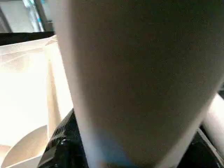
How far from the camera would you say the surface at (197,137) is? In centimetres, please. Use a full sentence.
The camera is separated from the surface at (197,137) by 6.3 cm.

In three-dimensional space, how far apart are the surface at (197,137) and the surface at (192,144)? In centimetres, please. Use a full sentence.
Going straight from the surface at (197,137) to the surface at (192,144) covers 0.4 cm.

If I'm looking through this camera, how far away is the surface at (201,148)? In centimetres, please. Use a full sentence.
The surface at (201,148) is at a depth of 6.0 cm.

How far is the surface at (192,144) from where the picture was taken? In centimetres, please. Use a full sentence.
Measured from the camera, the surface at (192,144) is 6.2 cm away.

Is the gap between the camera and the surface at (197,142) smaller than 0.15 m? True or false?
True.

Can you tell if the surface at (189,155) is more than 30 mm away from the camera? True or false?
True.

